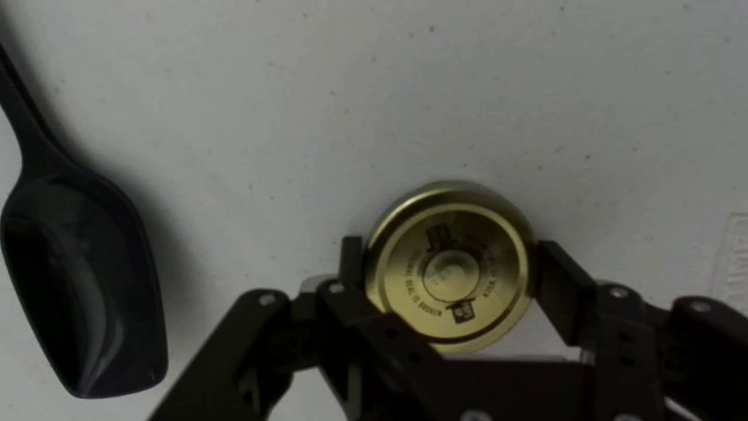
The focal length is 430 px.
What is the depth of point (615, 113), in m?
0.147
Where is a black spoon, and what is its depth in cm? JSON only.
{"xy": [76, 249], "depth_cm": 14.5}
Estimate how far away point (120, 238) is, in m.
0.148
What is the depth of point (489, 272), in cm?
15.3
